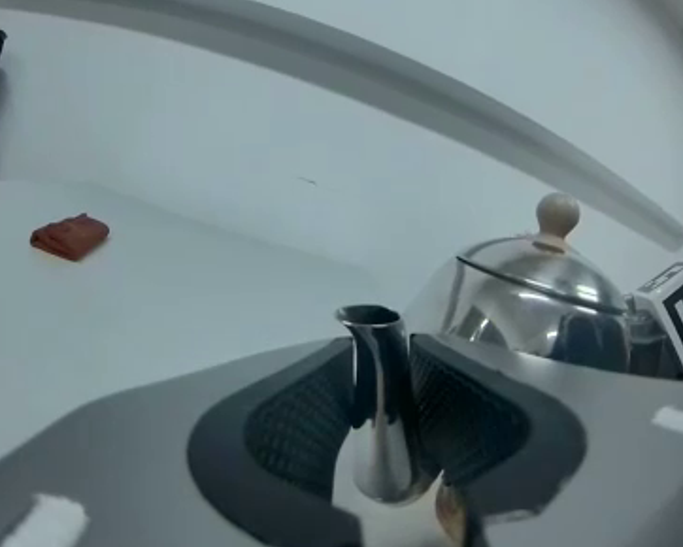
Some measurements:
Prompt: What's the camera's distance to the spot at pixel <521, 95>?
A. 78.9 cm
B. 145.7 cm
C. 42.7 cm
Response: A. 78.9 cm

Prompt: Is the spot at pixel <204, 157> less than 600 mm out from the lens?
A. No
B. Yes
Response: A. No

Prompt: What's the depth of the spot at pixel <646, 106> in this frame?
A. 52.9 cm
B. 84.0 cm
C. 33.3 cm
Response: B. 84.0 cm

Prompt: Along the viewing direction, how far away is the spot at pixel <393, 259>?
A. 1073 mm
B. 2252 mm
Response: A. 1073 mm

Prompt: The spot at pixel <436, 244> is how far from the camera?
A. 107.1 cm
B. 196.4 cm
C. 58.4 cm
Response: A. 107.1 cm

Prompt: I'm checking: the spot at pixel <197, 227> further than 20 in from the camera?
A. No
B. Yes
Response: B. Yes

